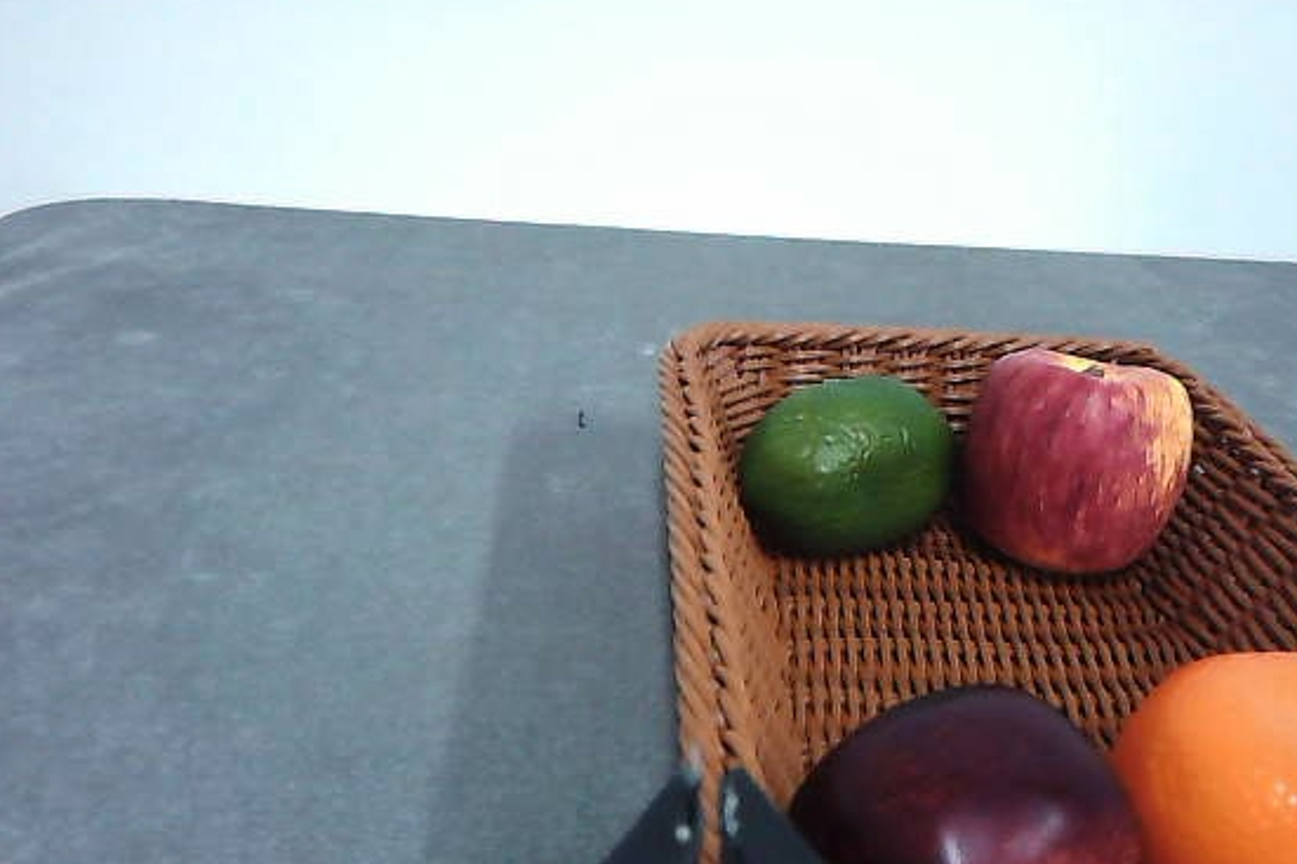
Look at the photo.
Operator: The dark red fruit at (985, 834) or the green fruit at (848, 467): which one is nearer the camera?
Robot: It looks like the dark red fruit is nearer.
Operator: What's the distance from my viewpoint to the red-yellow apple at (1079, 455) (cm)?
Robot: The depth is 32.8 centimetres.
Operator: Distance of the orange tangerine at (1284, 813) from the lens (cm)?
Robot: About 20.6 centimetres from the camera.
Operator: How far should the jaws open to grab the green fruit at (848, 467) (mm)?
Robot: Best guess: 72 millimetres.
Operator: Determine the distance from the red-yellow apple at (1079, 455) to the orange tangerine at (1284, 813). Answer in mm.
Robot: I get 146 millimetres.
